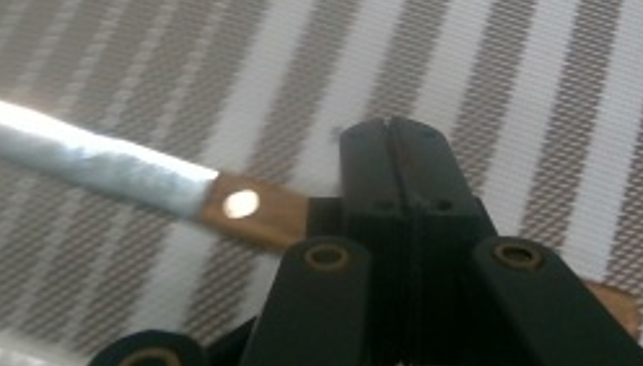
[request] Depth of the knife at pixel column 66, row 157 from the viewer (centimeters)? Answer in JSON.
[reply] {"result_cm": 14.1}
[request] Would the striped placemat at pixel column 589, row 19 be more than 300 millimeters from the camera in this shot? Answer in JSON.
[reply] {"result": false}
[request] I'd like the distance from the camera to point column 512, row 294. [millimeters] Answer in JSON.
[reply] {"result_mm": 66}
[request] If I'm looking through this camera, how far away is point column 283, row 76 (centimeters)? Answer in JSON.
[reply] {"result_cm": 14.5}
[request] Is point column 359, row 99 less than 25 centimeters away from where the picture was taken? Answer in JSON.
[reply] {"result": true}
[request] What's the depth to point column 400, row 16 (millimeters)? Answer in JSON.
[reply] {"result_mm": 149}
